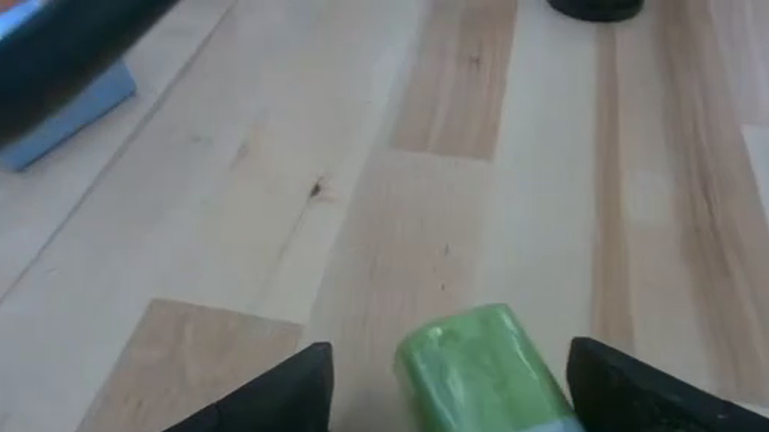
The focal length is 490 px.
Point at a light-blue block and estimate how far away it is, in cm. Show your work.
Position in the image: (109, 90)
Edges: (9, 168), (129, 75)
Apparent size = √((129 - 9)² + (168 - 75)²) = 152 px
True size ≈ 5.4 cm
Distance = focal length · true size / apparent size = 490 · 5.4 / 152 = 17.4 cm
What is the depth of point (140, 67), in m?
0.202
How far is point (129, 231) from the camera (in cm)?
15.3
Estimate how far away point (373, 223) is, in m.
0.154
